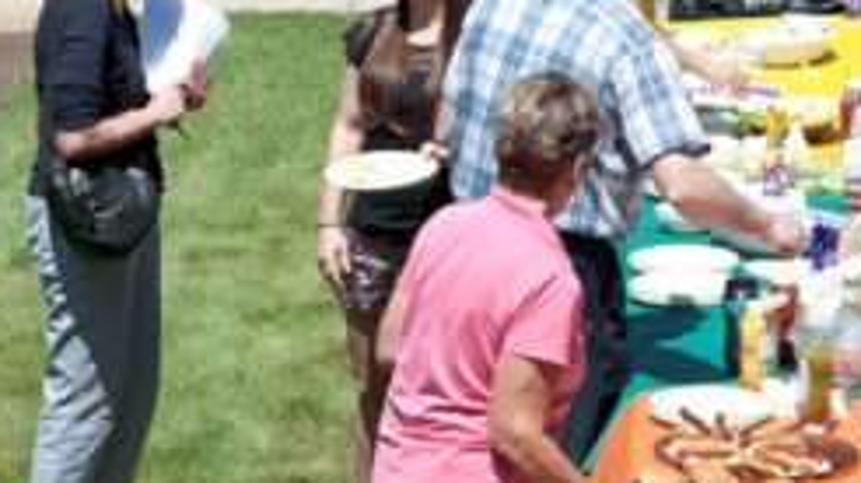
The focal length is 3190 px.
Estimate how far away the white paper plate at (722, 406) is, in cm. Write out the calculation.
Edge pixels: (648, 402), (779, 409)
Actual size ≈ 31.1 cm
Size in pixels = √((779 - 648)² + (409 - 402)²) = 131 px
Depth = focal length × actual size / size in pixels = 3190 × 31.1 / 131 = 757.3 cm
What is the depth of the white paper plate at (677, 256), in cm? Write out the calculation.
Edge pixels: (628, 257), (739, 258)
Actual size ≈ 30.2 cm
Size in pixels = √((739 - 628)² + (258 - 257)²) = 111 px
Depth = focal length × actual size / size in pixels = 3190 × 30.2 / 111 = 867.9 cm
